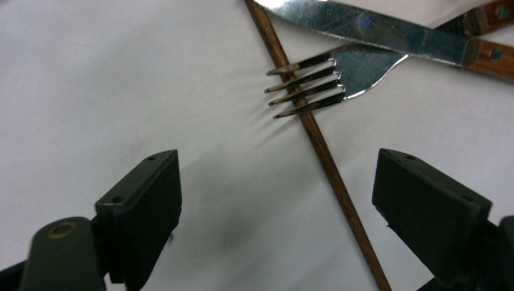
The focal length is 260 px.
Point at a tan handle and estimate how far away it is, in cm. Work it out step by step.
Position in the image: (490, 57)
Opposite edges: (488, 74), (495, 44)
Apparent span = √((495 − 488)² + (74 − 44)²) = 31 px
True span ≈ 1.3 cm
Depth = focal length × true span / apparent span = 260 × 1.3 / 31 = 10.9 cm
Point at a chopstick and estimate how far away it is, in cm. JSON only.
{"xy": [260, 15], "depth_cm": 12.0}
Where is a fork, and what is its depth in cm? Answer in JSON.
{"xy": [361, 63], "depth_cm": 12.3}
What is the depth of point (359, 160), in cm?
12.8
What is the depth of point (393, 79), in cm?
12.7
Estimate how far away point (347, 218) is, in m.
0.128
